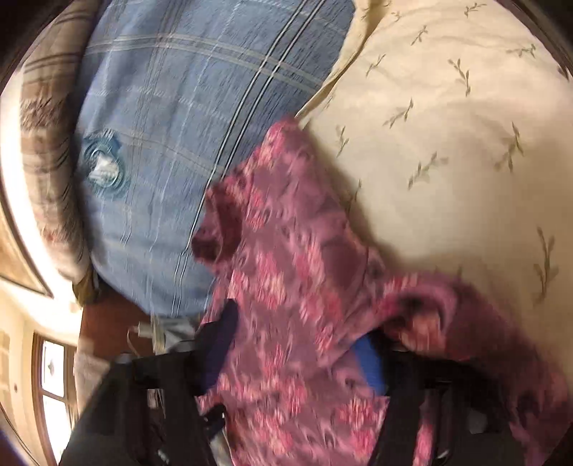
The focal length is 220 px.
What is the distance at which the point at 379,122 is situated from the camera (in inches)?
4.65

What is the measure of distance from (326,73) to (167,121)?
8.35 inches

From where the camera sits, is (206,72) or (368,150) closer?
(368,150)

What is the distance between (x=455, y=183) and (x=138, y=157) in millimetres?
380

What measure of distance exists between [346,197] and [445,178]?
0.070 meters

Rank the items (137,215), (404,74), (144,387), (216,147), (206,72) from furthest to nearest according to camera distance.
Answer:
1. (137,215)
2. (216,147)
3. (206,72)
4. (404,74)
5. (144,387)

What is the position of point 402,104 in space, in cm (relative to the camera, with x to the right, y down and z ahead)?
(6.9, -8.6, 10.2)

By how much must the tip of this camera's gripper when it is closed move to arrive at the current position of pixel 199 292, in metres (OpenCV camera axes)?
(-0.210, 0.073, 0.342)

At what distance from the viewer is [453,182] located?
0.077 metres

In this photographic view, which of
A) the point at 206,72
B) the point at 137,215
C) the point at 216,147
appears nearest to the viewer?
the point at 206,72

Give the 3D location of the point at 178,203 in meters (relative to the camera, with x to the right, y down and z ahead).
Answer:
(-0.177, -0.066, 0.314)

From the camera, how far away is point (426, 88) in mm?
85

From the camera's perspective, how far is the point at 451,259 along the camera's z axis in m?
0.077

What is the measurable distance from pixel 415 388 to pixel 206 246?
33.6cm

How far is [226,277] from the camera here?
312 millimetres

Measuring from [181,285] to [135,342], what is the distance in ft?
1.287

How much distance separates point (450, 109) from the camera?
0.243ft

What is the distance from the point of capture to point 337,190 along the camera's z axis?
5.88 inches

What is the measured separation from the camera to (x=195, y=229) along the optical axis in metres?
0.344

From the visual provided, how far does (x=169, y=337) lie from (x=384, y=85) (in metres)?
0.720

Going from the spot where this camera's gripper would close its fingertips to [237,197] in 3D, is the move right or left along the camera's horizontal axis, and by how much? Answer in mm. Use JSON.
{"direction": "left", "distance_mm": 65}

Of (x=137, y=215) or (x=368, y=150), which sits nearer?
(x=368, y=150)

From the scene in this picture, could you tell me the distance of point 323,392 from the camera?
0.391ft

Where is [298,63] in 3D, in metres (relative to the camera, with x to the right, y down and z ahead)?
(0.009, -0.192, 0.175)

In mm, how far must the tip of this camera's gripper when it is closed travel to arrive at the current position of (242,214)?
165

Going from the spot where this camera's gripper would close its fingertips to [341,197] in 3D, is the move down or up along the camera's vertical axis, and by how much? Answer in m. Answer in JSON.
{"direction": "up", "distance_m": 0.069}

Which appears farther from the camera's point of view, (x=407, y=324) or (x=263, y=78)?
(x=263, y=78)
